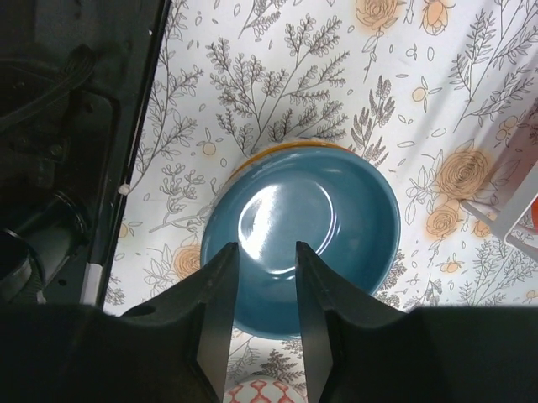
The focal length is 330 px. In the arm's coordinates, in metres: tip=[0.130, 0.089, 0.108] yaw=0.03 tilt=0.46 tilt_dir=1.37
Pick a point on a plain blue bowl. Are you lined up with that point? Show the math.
Plain blue bowl: pixel (318, 196)
Spot straight below the gripper: (256, 195)
Gap right in the picture ≈ 0.040 m
Gap up in the picture ≈ -0.003 m
Picture right, in the arm's axes = (cos(yaw), sin(yaw)) = (cos(0.03), sin(0.03)) = (1.000, 0.030)
Picture up, in the arm's axes = (-sin(yaw), cos(yaw)) = (-0.030, 1.000)
Move = gap right × picture right + gap up × picture up = 0.040 × (1.000, 0.030) + (-0.003) × (-0.030, 1.000) = (0.040, -0.002) m
Target = tip + move = (0.130, 0.089) + (0.040, -0.002) = (0.170, 0.087) m
Length of the move = √(0.040² + (-0.002)²) = 0.040 m
Lined up (within 0.02 m)? 0.040 ≥ 0.02, so no
